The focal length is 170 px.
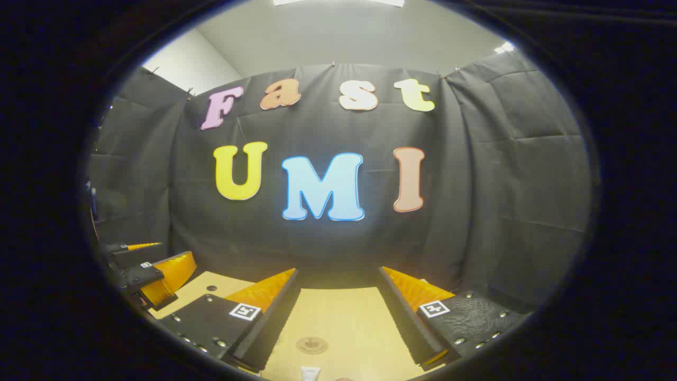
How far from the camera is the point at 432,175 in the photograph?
1.959 ft

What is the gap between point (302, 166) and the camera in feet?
2.008

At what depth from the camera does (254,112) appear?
24.96 inches

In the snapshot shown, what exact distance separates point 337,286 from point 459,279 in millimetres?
568

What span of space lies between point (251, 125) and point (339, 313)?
35.35 inches

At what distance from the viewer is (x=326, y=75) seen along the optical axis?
2.011ft

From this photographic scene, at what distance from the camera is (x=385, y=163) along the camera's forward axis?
60.0 centimetres

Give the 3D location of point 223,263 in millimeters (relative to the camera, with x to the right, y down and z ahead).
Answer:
(-491, 287, 625)

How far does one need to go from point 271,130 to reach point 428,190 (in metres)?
0.684

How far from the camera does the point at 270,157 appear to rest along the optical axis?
24.52 inches

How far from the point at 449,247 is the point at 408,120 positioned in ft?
2.048

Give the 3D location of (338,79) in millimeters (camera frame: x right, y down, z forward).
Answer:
(20, -680, 610)

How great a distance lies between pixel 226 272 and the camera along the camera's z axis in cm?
62.5

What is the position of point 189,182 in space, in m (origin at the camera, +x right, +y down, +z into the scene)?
(-0.718, -0.139, 0.630)

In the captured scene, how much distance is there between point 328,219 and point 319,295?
0.325 meters

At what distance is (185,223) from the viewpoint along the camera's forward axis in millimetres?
630

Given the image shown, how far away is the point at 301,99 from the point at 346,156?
0.374 meters

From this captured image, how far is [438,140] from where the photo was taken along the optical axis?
1.913ft
